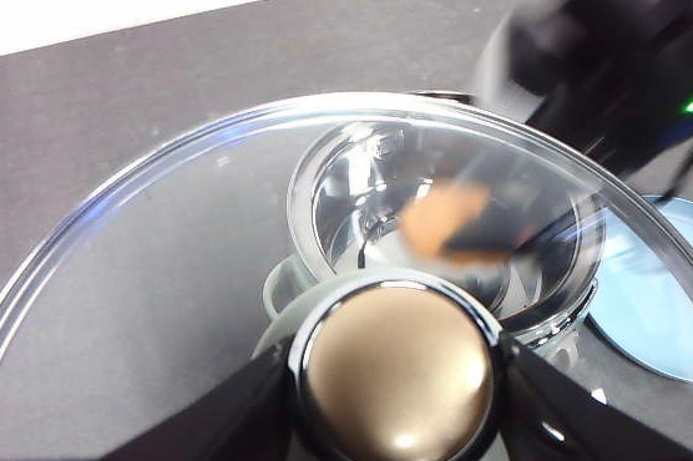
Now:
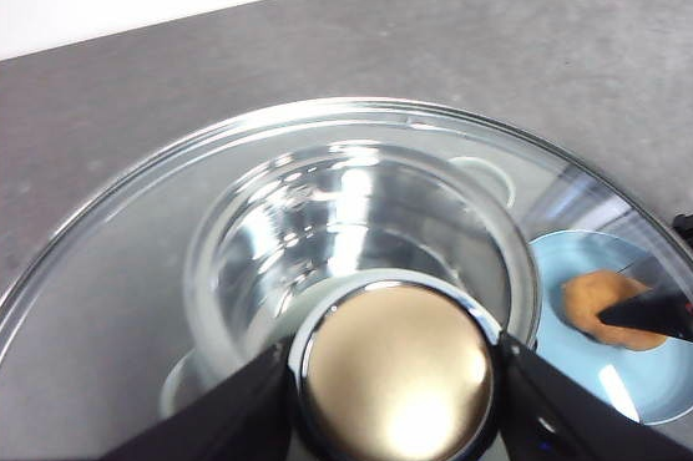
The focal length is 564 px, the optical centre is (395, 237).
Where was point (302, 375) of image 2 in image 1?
moved
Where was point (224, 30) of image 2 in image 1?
[329, 4]
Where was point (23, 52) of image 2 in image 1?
[157, 19]
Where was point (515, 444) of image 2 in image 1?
on the gripper
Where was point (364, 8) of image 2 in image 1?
out of view
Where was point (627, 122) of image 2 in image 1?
out of view
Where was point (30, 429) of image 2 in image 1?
[151, 324]
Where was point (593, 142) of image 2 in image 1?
hidden
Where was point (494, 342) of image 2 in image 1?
on the gripper
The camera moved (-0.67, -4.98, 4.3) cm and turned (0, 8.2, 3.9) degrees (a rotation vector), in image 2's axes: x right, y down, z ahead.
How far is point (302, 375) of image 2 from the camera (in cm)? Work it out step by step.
Same point in image 1: it moved, so can't triangulate
Depth ≈ 10.9 cm
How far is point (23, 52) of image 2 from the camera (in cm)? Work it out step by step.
Same point in image 1: (157, 19)
Lens distortion: small
Corrected for the turn = (157, 19) rotated by (0, -8.2, -3.9) degrees = (39, 23)
Parallax in y = 23 - 52 = -29 px
Pixels from centre = 23 - 237 = -214 px
Depth = (focal length * move down - pixels from centre * move ahead) / parallax = (564 * (-4.98) - (-214) * 4.3) / (-29) = (-2808.72 - (-920.2)) / (-29) = -1888.52 / (-29) = 65.1 cm
